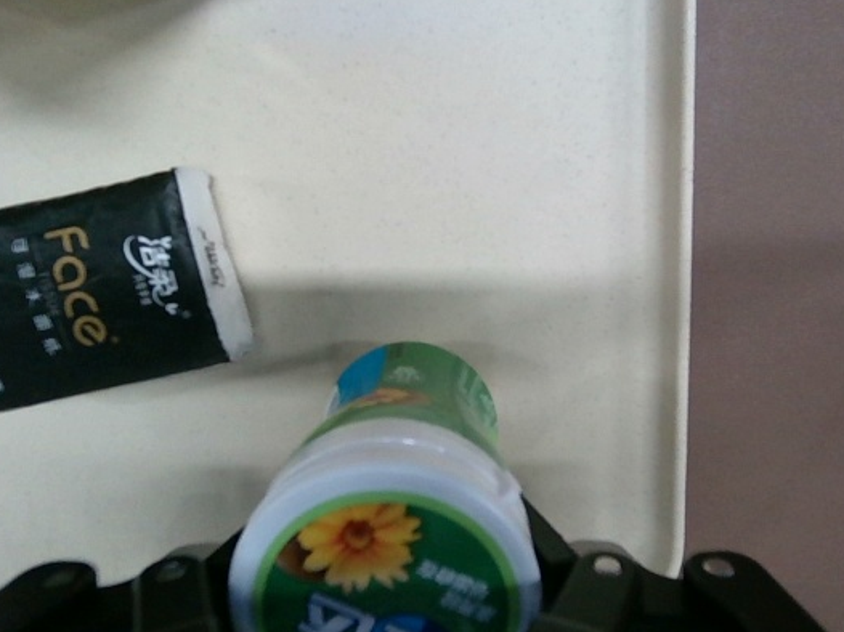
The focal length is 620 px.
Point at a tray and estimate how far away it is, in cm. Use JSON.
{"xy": [458, 141], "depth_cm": 18.0}
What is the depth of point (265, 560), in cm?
10.3
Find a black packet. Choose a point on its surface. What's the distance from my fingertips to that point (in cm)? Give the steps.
Where the fingertips would meet: at (409, 498), depth ≈ 15.5 cm
Black packet: at (90, 286), depth ≈ 15.9 cm
Forward = object depth - fingertip depth = 15.9 - 15.5 = 0.4 cm
Right of the fingertips ≈ -8.3 cm
Down from the fingertips ≈ -5.3 cm
Straight-line distance = √(forward² + right² + down²) = √(0.4² + (-8.3)² + (-5.3)²) = 9.9 cm
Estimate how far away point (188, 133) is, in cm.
18.1
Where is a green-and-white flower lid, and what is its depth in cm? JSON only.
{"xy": [390, 550], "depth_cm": 10.4}
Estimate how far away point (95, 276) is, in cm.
15.8
